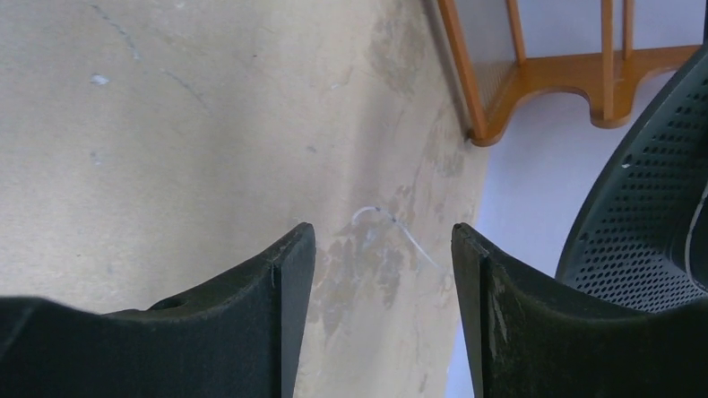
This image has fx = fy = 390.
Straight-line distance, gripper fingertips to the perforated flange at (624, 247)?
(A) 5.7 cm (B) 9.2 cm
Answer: B
